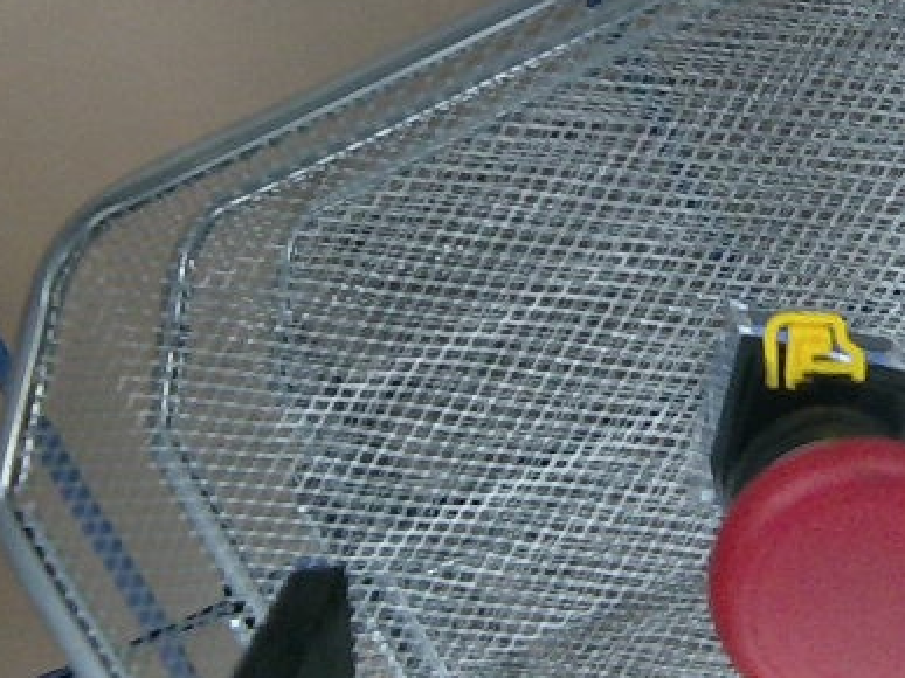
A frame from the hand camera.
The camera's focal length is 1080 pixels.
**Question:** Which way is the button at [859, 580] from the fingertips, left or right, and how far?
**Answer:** Right: 2.2 centimetres

